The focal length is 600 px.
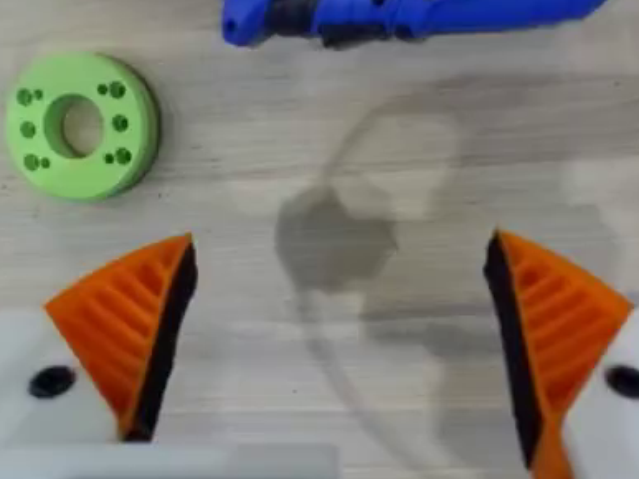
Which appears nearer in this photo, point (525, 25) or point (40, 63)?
point (525, 25)

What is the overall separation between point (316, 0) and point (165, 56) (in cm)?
10.5

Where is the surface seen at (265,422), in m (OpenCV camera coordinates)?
(-0.035, 0.116, 0.388)

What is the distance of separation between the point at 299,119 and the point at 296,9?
0.066 metres

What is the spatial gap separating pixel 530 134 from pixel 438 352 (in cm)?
14.0

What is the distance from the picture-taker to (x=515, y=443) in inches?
14.54

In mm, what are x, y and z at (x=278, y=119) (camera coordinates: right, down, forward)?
(-25, -72, 361)

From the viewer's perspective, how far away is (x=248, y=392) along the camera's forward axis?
38.6cm

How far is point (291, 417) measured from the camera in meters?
0.385

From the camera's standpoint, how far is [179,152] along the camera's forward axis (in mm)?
371

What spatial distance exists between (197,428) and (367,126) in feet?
0.723

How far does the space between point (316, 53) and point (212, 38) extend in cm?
6.4

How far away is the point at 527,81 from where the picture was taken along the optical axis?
340 millimetres

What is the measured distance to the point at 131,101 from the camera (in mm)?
348

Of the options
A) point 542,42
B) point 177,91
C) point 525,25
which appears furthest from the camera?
point 177,91

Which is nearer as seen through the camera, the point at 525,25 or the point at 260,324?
the point at 525,25

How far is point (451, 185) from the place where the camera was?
353 mm

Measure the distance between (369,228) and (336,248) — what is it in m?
0.023

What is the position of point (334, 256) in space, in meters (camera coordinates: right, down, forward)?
(0.009, 0.010, 0.368)

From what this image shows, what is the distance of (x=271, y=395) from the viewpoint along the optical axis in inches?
15.14

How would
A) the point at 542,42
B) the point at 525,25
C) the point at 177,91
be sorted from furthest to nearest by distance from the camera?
1. the point at 177,91
2. the point at 542,42
3. the point at 525,25

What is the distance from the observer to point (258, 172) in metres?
0.366

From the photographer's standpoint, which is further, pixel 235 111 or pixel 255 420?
pixel 255 420
